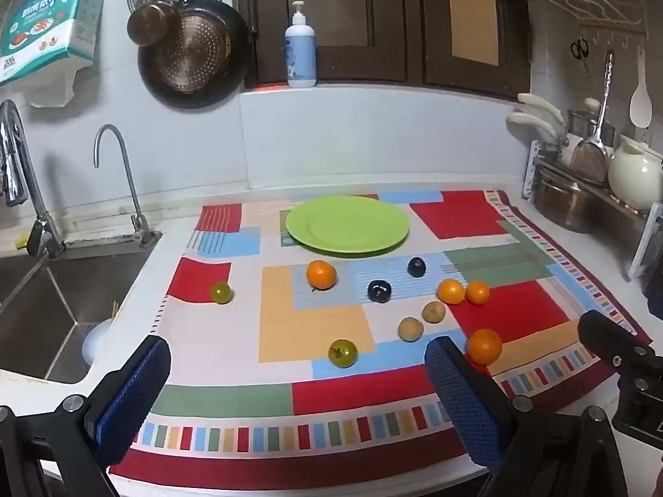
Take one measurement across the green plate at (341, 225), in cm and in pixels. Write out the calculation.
Real size ≈ 21.7 cm
Edges: (285, 225), (409, 225)
Size in pixels = 409 − 285 = 124 px
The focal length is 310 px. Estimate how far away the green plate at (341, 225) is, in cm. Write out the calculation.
Distance from the camera = focal length × real size / size in pixels = 310 × 21.7 / 124 = 54.2 cm
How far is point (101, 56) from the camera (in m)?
0.450
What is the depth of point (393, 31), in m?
0.532
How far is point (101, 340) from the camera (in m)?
0.493
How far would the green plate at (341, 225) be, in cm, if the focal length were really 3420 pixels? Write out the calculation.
Distance from the camera = focal length × real size / size in pixels = 3420 × 21.7 / 124 = 598.5 cm
